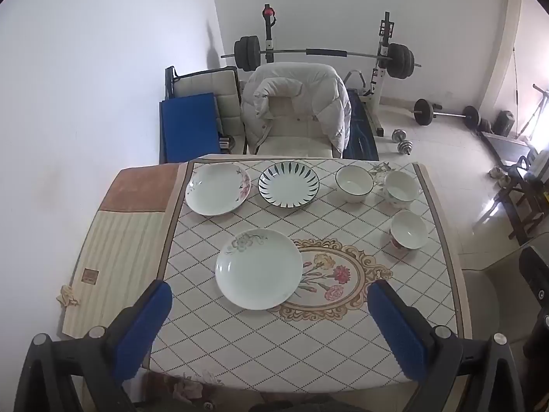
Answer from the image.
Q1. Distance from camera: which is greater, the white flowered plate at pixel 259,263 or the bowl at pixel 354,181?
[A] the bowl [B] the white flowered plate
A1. A

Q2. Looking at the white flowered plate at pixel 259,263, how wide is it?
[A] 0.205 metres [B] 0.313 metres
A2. A

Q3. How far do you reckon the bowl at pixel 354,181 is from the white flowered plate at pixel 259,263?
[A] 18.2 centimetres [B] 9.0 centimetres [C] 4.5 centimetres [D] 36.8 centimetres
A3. D

